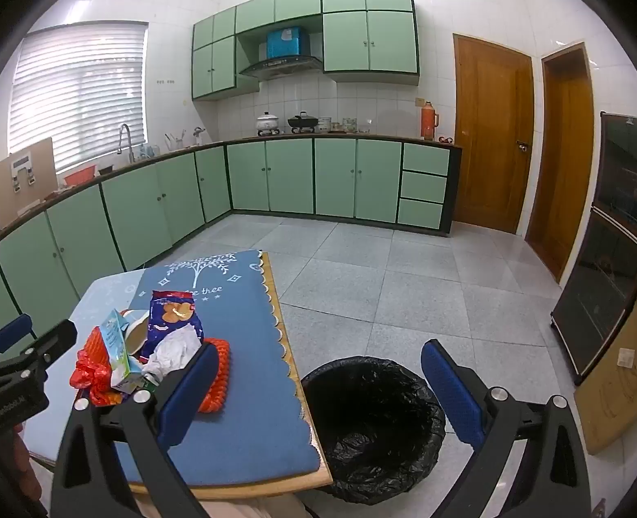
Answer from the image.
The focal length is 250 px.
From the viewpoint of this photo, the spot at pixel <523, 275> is 1.424 metres away.
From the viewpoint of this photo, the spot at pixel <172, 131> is 2.073 metres away.
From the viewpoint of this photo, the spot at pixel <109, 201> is 1.200 metres away.
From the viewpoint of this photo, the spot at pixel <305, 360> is 0.943 metres away.
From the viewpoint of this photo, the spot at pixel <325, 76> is 2.102 metres away.
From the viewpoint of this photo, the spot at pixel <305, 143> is 1.989 metres away.
